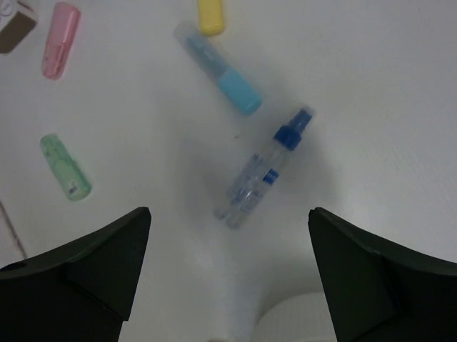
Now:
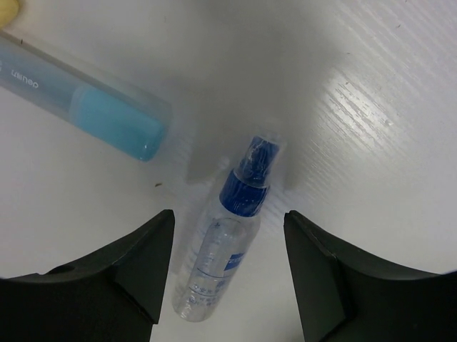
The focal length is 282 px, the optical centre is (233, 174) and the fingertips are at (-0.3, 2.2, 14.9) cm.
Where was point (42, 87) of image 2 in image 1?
[214, 62]
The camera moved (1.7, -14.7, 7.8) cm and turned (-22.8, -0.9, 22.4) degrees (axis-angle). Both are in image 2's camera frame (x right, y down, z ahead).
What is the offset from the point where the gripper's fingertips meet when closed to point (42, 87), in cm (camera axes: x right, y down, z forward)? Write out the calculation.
Match in image 1: (214, 62)
Lens distortion: small
Without the rotation = (214, 62) rotated by (22.8, 0.9, -22.4) degrees = (135, -76)
Disparity in y = -76 − 87 = -163 px
Pixels from centre = -76 − 174 = -250 px
Depth = (focal length × move down − pixels from centre × move ahead) ÷ disparity = (282 × (-14.7) − (-250) × 7.8) ÷ (-163) = (-4145.4 − (-1950)) ÷ (-163) = -2195.4 ÷ (-163) = 13.5 cm
Right of the camera ≈ -9.3 cm
Down from the camera ≈ -4.2 cm
From the fingertips = (right, down, depth) − fingertips = (-9.3, -4.2, 13.5) − (-0.3, 2.2, 14.9) = (-9.0, -6.4, -1.4) cm
Between the fingers? no
